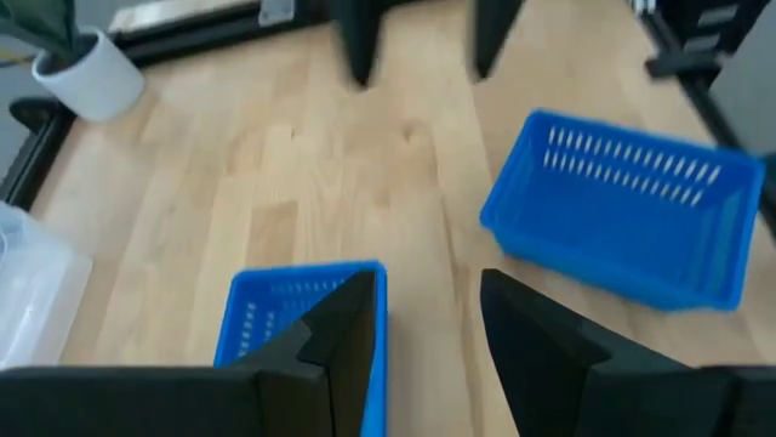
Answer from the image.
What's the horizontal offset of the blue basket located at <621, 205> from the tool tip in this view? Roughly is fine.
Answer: right 17 cm
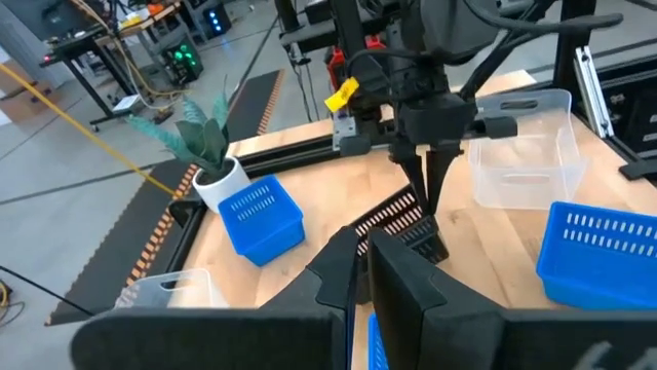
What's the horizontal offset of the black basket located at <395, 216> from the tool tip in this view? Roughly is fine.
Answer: right 7 cm
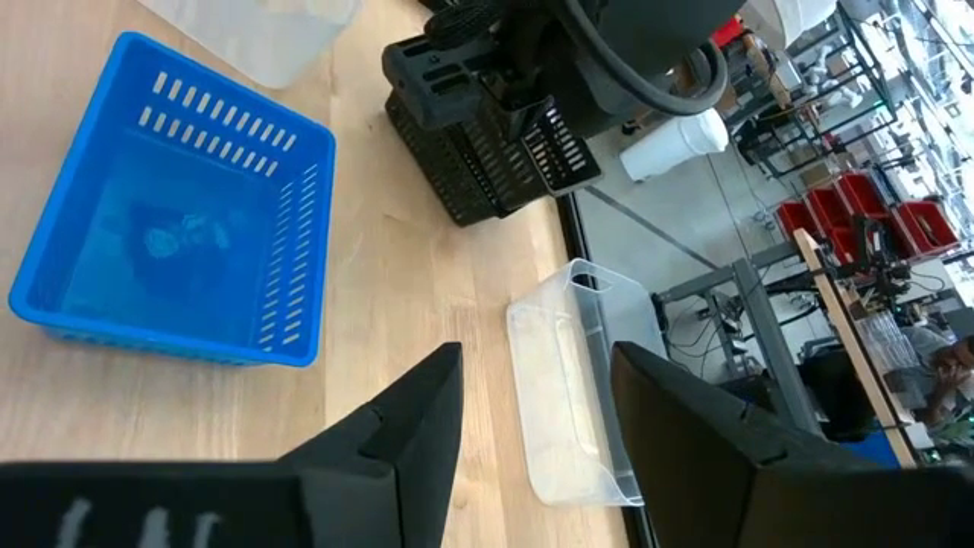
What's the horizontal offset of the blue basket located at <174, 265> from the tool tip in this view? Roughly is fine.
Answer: left 18 cm
